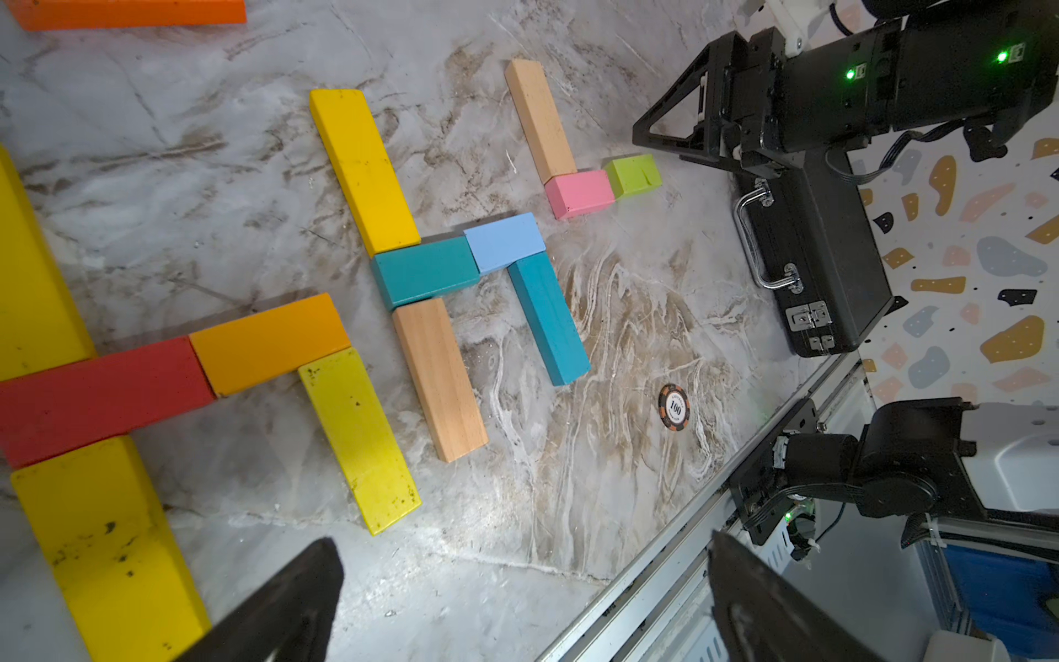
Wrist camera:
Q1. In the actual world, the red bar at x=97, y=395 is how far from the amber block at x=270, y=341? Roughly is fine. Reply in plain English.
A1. The segment joining the red bar at x=97, y=395 and the amber block at x=270, y=341 has a length of 0.06 m.

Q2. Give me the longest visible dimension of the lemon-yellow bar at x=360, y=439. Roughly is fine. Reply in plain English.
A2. Tip to tip, the lemon-yellow bar at x=360, y=439 measures about 0.09 m.

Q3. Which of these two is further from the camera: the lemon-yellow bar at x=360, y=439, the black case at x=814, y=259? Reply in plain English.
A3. Of the lemon-yellow bar at x=360, y=439 and the black case at x=814, y=259, the camera is farther from the black case.

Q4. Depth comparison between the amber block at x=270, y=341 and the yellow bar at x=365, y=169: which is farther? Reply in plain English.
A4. For the amber block at x=270, y=341 versus the yellow bar at x=365, y=169, the deeper object is the yellow bar.

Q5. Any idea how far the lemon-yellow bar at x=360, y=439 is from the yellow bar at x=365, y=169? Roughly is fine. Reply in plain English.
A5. The 3D distance between the lemon-yellow bar at x=360, y=439 and the yellow bar at x=365, y=169 comes to 0.14 m.

